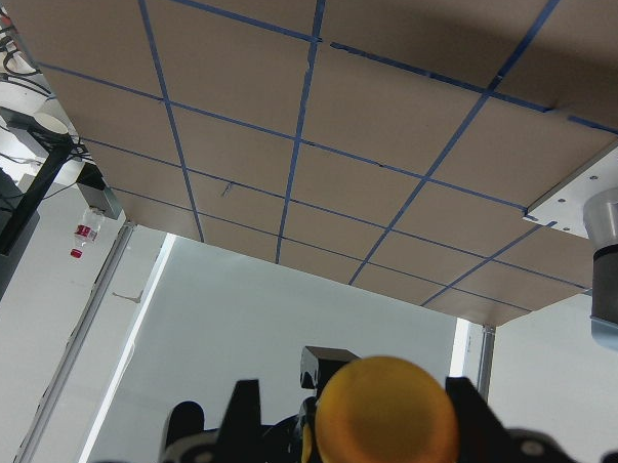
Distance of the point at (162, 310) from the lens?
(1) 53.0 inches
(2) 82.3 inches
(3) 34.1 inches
2
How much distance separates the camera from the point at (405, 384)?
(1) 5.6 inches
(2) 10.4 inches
1
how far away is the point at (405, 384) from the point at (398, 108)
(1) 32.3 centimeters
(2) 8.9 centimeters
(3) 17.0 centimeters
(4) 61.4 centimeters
4
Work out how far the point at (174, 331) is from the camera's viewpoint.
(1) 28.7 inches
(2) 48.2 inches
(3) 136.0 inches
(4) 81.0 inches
4
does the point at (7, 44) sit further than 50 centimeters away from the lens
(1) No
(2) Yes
2
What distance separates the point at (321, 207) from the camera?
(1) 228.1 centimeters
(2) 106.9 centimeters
2
